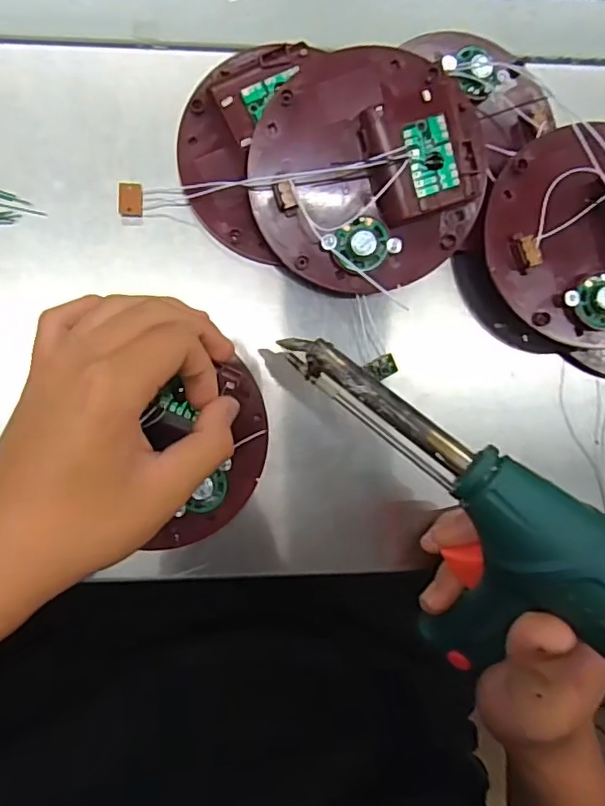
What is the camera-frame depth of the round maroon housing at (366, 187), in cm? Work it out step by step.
Opposite edges: (366, 46), (366, 295)
Actual size across the line of sight: about 12.8 cm
Apparent size = 295 - 46 = 249 px
Focal length: about 570 px
Distance from the camera = focal length * actual size / apparent size = 570 * 12.8 / 249 = 29.3 cm
